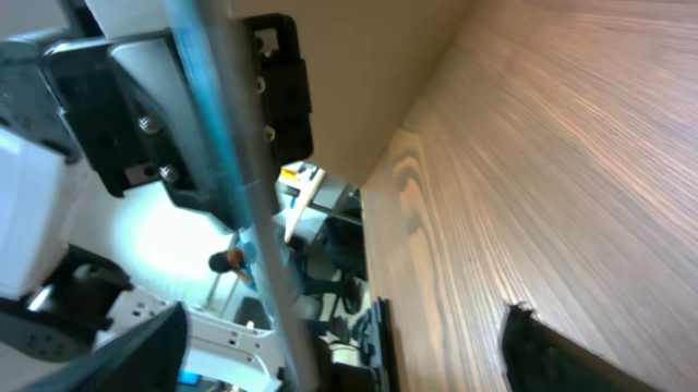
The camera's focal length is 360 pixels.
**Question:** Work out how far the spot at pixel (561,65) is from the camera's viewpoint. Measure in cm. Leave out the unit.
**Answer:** 39.4

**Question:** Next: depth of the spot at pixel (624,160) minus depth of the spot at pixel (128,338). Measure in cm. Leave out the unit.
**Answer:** 21.5

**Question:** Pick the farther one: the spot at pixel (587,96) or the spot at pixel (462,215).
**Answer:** spot at pixel (462,215)

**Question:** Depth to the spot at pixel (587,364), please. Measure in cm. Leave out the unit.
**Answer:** 6.4

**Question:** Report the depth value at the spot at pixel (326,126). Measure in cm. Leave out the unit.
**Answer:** 79.2

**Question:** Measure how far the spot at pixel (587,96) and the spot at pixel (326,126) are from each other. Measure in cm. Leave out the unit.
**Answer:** 53.1

